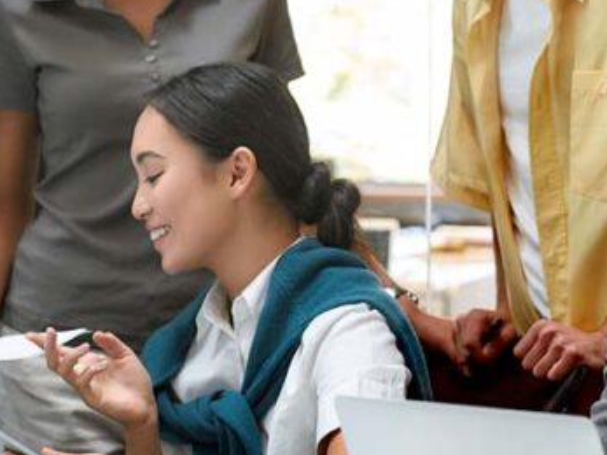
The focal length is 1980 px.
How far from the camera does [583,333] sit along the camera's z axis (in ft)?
8.30

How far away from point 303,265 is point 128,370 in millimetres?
284

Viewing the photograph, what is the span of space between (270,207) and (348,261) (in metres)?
0.16

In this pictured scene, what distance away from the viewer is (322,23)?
5841mm

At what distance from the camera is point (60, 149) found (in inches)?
119

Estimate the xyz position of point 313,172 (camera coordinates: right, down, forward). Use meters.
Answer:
(0.01, -0.07, 2.67)

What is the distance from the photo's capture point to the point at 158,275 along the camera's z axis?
306 centimetres

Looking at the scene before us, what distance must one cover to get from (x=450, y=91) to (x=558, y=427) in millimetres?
1417

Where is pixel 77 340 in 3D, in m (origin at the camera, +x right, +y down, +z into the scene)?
(-0.31, 0.16, 2.75)

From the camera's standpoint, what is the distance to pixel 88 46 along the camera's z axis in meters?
2.96

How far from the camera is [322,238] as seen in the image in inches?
104

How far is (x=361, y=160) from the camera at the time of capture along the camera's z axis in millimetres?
5869

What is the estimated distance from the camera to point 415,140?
5.80 metres

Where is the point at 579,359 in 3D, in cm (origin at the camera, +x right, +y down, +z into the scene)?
(34, 16, 245)

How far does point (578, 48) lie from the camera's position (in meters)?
2.78

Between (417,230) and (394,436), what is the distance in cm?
381
